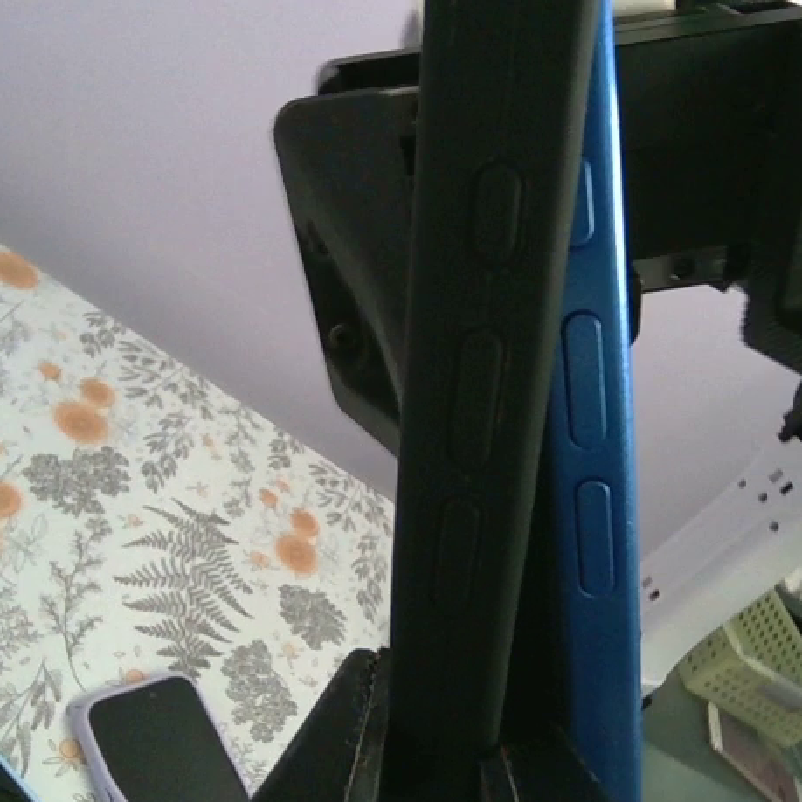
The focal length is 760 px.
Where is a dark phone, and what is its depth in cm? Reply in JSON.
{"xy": [156, 738], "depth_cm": 41.9}
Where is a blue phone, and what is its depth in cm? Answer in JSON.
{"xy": [593, 458], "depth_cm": 7.3}
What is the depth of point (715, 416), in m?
0.797
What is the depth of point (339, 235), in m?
0.118
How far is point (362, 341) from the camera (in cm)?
15.4
